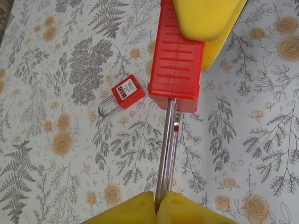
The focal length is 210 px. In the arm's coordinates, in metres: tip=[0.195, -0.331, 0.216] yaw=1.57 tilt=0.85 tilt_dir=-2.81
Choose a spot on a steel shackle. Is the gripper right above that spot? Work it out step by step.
Steel shackle: pixel (166, 154)
Spot straight below the gripper: (209, 201)
Error right in the picture ≈ 0.010 m (measured in the arm's xy plane; from this camera angle, the point appears left of the landing spot)
Error up in the picture ≈ 0.019 m
Picture right, in the arm's axes = (cos(yaw), sin(yaw)) = (cos(1.57), sin(1.57)) = (0.001, 1.000)
Picture up, in the arm's axes = (-sin(yaw), cos(yaw)) = (-1.000, 0.001)
Move = error right × picture right + error up × picture up = 0.010 × (0.001, 1.000) + 0.019 × (-1.000, 0.001) = (-0.019, 0.010) m
Goal = tip + move = (0.195, -0.331) + (-0.019, 0.010) = (0.176, -0.321) m
Distance to move = √((-0.019)² + 0.010²) = 0.021 m
Lined up (within 0.02 m)? 0.021 ≥ 0.02, so no
